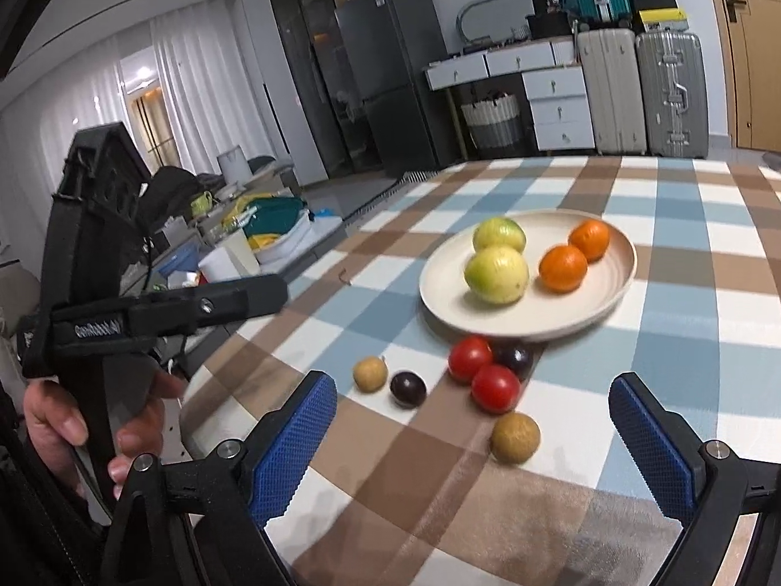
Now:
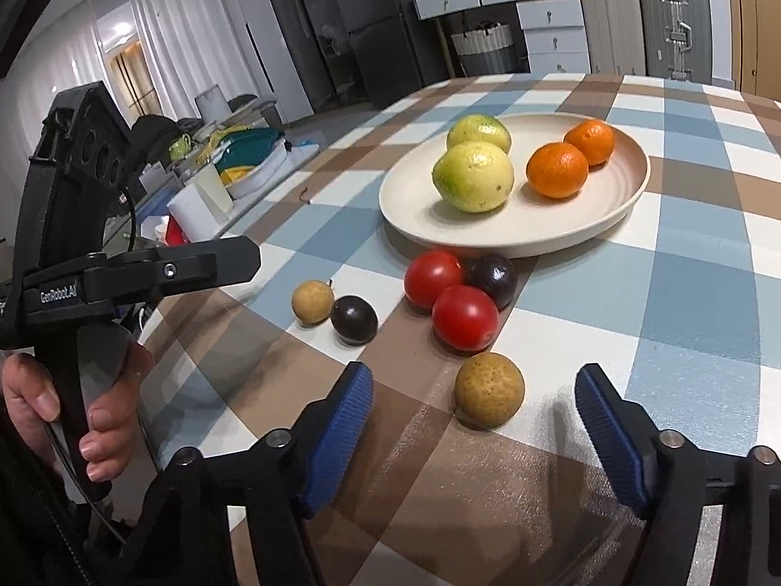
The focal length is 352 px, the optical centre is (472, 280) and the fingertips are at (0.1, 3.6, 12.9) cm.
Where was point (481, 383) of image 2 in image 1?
[511, 432]
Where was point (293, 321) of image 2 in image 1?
[351, 387]
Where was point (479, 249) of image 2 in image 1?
[504, 337]
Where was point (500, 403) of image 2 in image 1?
[524, 445]
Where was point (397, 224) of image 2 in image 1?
[437, 314]
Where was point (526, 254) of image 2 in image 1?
[540, 339]
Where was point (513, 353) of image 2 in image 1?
[530, 412]
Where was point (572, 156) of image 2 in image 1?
[574, 257]
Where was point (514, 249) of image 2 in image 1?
[531, 337]
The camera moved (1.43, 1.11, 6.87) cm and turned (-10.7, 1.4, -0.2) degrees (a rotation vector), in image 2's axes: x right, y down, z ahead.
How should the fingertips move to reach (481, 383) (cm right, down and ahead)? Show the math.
Match in image 1: (511, 432)
Lens distortion: too large to triangulate
Depth by eye ≈ 14.2 cm
Right of the camera = (x - centre x) × depth / focal length = (481 - 472) × 14.2 / 352 = 0.4 cm
Down from the camera = (y - centre y) × depth / focal length = (383 - 280) × 14.2 / 352 = 4.2 cm
Offset = (right, down, depth) - fingertips = (0.4, 4.2, 14.2) - (0.1, 3.6, 12.9) = (0.3, 0.6, 1.3) cm
Is that point where the fingertips would close? maybe
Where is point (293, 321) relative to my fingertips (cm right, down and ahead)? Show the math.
Match in image 1: (351, 387)
Lens distortion: too large to triangulate
Depth by eye ≈ 23.1 cm
Right of the camera ≈ -13.0 cm
Down from the camera ≈ 2.9 cm
Offset = (right, down, depth) - fingertips = (-13.0, 2.9, 23.1) - (0.1, 3.6, 12.9) = (-13.1, -0.7, 10.2) cm
Is that point where the fingertips would close? no
